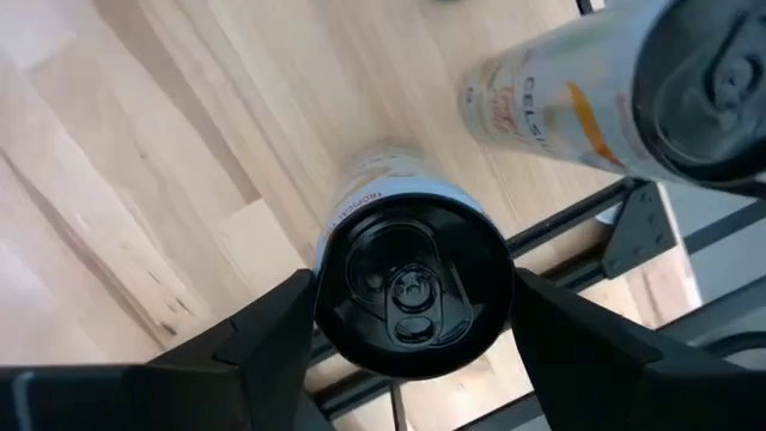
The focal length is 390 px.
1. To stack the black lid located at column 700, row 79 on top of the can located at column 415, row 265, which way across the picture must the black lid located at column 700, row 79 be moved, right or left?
Left.
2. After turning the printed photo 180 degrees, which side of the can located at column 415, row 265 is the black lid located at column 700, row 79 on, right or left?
Left.
